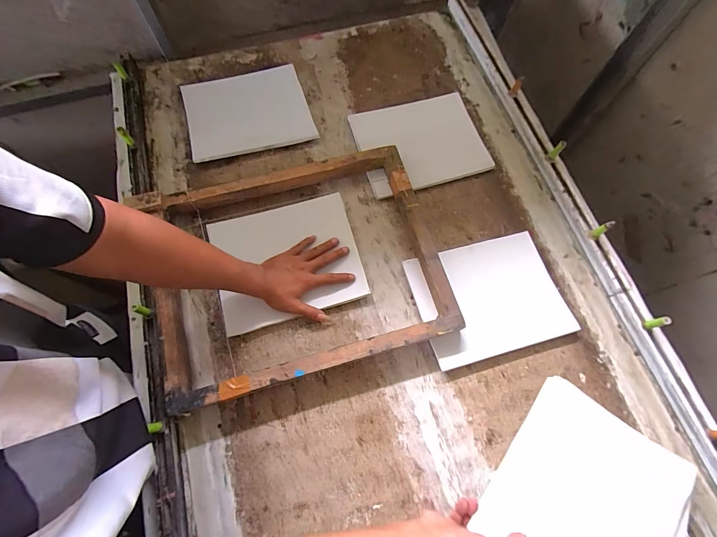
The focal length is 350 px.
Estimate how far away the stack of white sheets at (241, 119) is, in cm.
79.9
